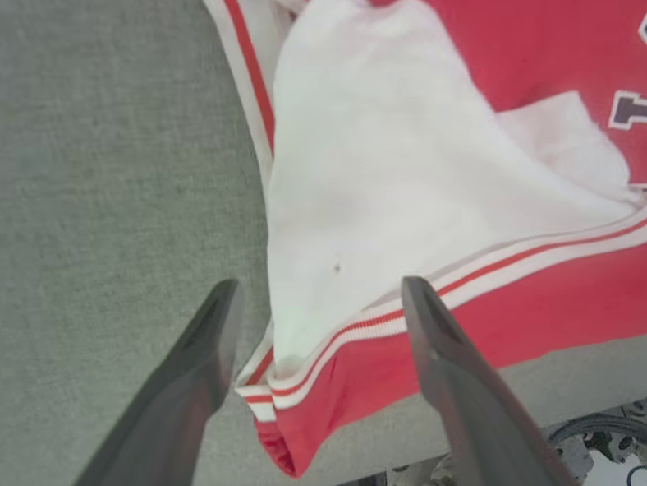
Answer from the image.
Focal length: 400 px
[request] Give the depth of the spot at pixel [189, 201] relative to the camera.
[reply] 5.5 in
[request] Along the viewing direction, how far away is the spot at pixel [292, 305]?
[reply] 6.3 in
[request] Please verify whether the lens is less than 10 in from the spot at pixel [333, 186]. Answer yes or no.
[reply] yes
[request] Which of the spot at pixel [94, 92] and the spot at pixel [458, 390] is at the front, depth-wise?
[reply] the spot at pixel [458, 390]
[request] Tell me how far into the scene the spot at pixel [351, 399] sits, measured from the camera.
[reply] 7.5 in
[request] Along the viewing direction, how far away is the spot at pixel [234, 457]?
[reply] 7.4 in
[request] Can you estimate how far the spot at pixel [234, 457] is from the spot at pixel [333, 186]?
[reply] 5.3 in
